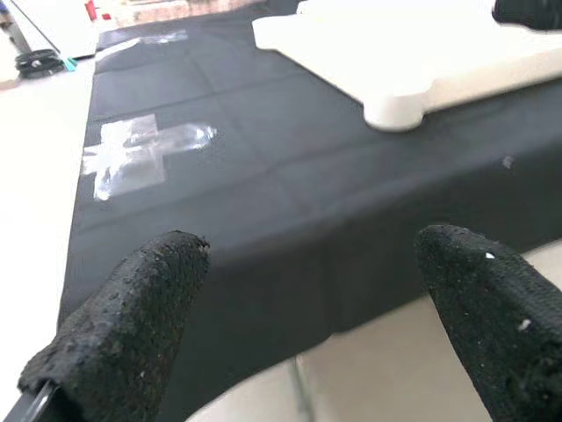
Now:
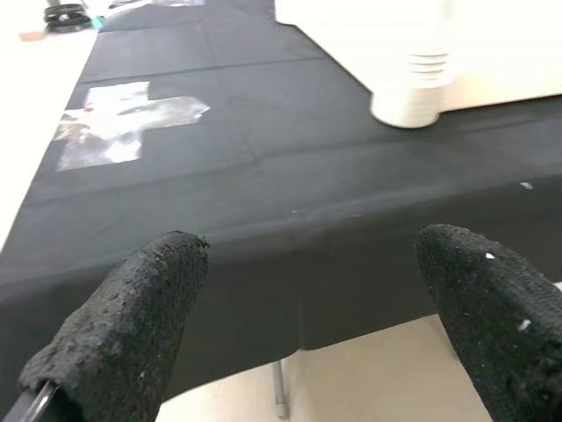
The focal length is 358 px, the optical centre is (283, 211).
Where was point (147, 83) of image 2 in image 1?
[154, 115]
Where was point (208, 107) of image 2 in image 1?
[216, 130]
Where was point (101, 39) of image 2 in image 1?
[99, 80]
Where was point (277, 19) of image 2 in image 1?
[257, 46]
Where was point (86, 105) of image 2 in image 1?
[102, 141]
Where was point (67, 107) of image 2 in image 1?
[84, 145]
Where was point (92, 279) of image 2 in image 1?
hidden
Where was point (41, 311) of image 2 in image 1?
hidden
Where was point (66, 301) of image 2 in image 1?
hidden
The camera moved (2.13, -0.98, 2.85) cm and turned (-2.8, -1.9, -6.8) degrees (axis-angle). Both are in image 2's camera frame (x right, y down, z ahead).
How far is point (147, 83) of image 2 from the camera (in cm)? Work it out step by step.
In image 1: (154, 115)
Lens distortion: small
Corrected for the turn = (154, 115) rotated by (2.8, 1.9, 6.8) degrees = (179, 83)
Shift in x = 179 − 147 = 32 px
Pixels from centre = 179 − 283 = -104 px
Depth = (focal length × move right − pixels from centre × move ahead) ÷ shift = (358 × 2.13 − (-104) × 2.85) ÷ 32 = (762.54 − (-296.4)) ÷ 32 = 1058.94 ÷ 32 = 33.1 cm
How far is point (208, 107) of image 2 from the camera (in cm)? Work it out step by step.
In image 1: (216, 130)
Lens distortion: small
Corrected for the turn = (216, 130) rotated by (2.8, 1.9, 6.8) degrees = (239, 105)
Shift in x = 239 − 208 = 31 px
Pixels from centre = 239 − 283 = -44 px
Depth = (focal length × move right − pixels from centre × move ahead) ÷ shift = (358 × 2.13 − (-44) × 2.85) ÷ 31 = (762.54 − (-125.4)) ÷ 31 = 887.94 ÷ 31 = 28.6 cm
